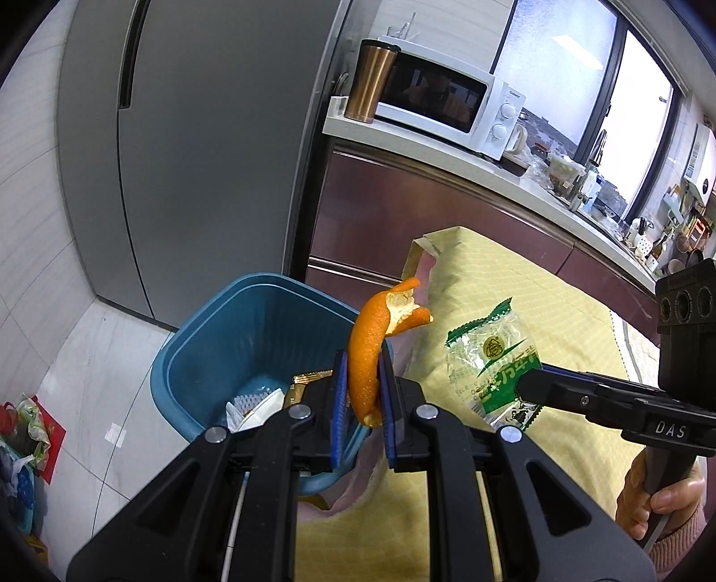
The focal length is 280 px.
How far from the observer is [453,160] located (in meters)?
0.532

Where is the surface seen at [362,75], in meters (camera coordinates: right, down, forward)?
(0.003, -0.454, 0.459)

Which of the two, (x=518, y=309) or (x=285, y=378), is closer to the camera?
(x=518, y=309)

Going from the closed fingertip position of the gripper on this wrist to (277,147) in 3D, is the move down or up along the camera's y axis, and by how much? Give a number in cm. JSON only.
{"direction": "up", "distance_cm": 29.8}

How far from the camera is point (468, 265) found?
1.088 ft

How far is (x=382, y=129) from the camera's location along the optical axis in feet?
1.688

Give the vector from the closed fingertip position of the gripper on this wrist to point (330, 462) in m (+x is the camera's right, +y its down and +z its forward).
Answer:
(-0.009, 0.014, -0.064)

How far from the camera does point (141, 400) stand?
2.087 ft

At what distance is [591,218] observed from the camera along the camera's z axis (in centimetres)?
100.0

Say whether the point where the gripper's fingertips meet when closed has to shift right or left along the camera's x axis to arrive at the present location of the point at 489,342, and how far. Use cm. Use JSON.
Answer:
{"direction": "right", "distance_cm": 6.7}

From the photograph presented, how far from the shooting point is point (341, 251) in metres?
0.710

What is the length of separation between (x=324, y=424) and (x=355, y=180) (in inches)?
22.79

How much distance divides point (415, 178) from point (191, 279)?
25.11 inches

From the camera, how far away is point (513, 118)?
607 mm

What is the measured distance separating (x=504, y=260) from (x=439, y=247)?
113 millimetres

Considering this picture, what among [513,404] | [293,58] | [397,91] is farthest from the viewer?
[397,91]

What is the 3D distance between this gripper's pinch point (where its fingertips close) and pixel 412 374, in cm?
10.7

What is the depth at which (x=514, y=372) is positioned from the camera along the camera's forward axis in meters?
0.126

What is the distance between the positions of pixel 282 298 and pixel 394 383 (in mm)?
232

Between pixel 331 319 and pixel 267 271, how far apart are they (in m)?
0.401

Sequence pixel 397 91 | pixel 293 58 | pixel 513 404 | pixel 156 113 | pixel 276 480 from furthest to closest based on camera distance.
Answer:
pixel 397 91, pixel 156 113, pixel 293 58, pixel 513 404, pixel 276 480

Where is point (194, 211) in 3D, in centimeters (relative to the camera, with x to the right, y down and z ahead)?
(-38.3, -18.0, 53.6)

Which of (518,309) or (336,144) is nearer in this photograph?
(518,309)

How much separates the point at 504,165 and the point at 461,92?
11.08 inches

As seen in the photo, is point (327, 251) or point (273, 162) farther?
point (327, 251)

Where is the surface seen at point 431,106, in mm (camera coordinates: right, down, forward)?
(193, -501, 620)

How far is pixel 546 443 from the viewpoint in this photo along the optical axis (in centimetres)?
16.6
